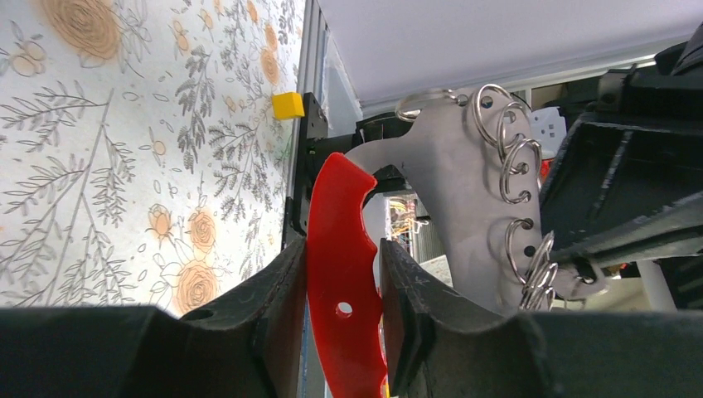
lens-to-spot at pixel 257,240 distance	32.3 centimetres
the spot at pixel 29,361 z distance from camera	3.0 centimetres
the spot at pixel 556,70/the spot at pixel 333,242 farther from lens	The spot at pixel 556,70
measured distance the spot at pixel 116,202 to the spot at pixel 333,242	13.8 centimetres
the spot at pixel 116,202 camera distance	19.2 centimetres
